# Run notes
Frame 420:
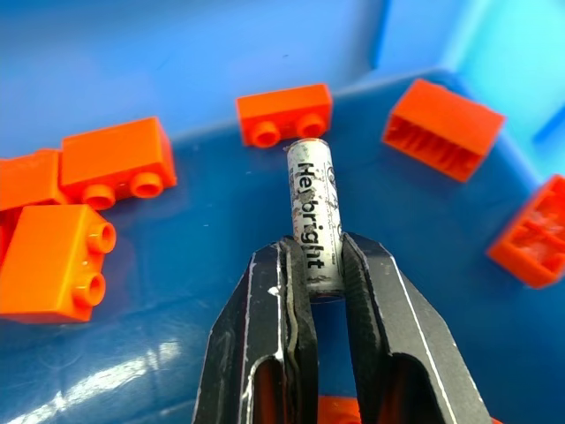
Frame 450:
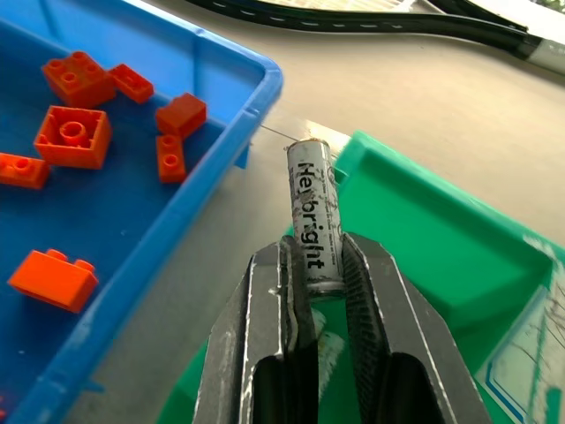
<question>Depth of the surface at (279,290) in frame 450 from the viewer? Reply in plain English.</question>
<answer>Looks like 6.7 centimeters.</answer>
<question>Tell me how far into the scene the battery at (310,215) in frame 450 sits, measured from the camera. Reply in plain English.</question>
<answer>Roughly 9.7 centimeters from the viewpoint.</answer>
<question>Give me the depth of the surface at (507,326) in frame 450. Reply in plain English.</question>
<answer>Maybe 13.4 centimeters.</answer>
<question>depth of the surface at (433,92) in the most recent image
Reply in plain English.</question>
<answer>It's about 30.5 centimeters away.</answer>
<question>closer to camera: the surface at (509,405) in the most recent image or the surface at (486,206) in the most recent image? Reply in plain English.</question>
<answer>The surface at (509,405) in the most recent image is nearer.</answer>
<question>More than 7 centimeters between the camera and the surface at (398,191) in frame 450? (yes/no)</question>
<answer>yes</answer>
